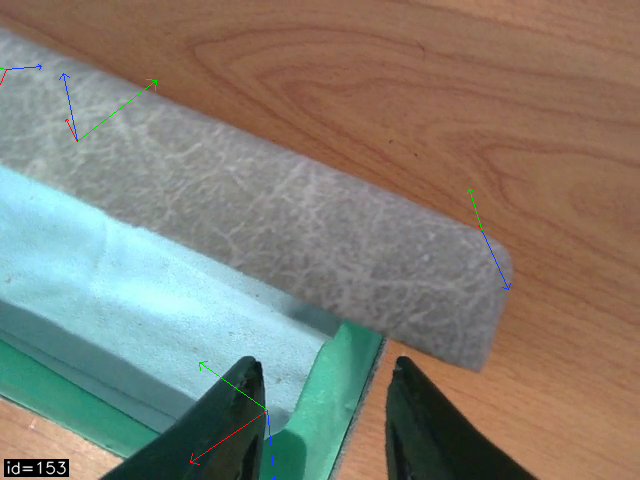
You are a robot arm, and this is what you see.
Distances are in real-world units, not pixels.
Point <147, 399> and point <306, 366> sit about 2 inches from each other.
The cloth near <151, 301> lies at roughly 5 inches from the camera.
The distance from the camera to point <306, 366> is 5 inches.
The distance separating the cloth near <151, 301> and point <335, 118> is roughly 3 inches.
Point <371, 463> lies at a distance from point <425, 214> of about 3 inches.
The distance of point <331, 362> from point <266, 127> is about 3 inches.
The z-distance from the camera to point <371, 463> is 5 inches.
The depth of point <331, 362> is 4 inches.
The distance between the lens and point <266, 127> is 5 inches.
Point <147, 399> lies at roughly 5 inches from the camera.
